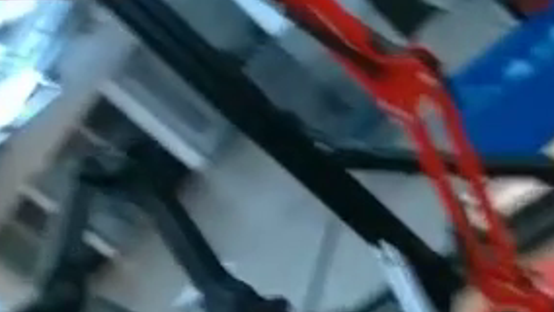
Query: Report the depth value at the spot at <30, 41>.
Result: 5.00 m
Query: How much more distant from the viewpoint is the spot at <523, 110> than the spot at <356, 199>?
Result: 1.55 m
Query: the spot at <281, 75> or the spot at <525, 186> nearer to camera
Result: the spot at <525, 186>
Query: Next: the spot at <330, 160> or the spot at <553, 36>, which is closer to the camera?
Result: the spot at <330, 160>
